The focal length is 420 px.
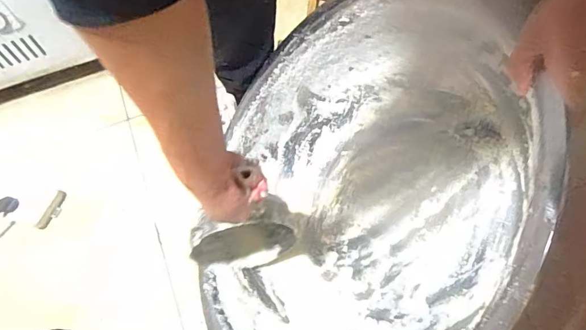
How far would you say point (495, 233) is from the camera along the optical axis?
552mm

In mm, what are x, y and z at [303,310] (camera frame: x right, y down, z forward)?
(22, 268, 747)

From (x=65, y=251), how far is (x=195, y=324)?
1.072ft

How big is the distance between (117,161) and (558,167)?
0.92 metres

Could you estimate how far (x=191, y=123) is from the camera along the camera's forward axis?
1.301 feet

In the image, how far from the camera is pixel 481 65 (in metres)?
0.60

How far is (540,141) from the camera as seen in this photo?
0.39m

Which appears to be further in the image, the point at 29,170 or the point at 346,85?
the point at 29,170

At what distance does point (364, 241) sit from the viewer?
73.3cm

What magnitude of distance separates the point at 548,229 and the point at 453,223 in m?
0.26

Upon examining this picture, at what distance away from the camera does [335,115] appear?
34.35 inches

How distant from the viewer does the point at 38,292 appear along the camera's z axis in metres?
0.87

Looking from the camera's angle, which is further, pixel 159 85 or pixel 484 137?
pixel 484 137

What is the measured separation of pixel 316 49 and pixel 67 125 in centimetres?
65.5

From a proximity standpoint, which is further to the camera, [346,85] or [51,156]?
[51,156]

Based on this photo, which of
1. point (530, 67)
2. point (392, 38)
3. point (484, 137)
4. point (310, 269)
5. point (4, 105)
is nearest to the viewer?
point (530, 67)

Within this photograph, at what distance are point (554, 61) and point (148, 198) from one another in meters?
0.84

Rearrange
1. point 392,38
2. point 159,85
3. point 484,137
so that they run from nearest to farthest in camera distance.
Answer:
1. point 159,85
2. point 484,137
3. point 392,38

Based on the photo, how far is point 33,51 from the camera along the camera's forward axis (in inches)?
41.64

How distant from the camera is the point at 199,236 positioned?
26.45 inches

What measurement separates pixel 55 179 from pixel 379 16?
0.79 meters

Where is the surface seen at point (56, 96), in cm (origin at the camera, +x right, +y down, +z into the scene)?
(-58.5, -16.7, 112.9)

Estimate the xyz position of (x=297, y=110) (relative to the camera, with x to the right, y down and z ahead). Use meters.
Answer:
(0.015, -0.110, 0.875)
